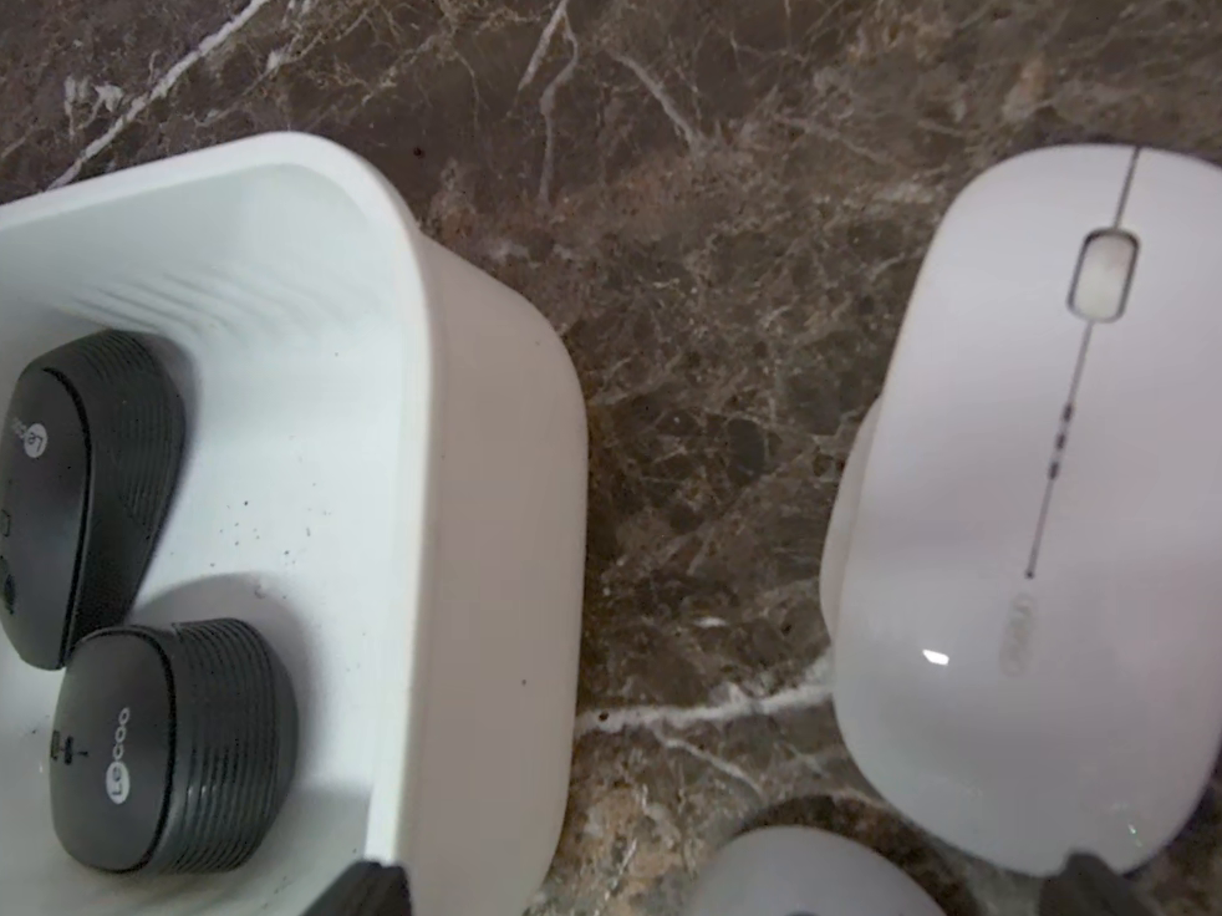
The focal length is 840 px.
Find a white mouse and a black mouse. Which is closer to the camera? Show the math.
White mouse: pixel (1063, 474), depth ≈ 12.1 cm
Black mouse: pixel (92, 443), depth ≈ 24.0 cm
Depths: 12.1 < 24.0
Closer: white mouse
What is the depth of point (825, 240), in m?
0.177
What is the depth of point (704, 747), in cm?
17.4
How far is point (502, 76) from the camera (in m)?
0.226
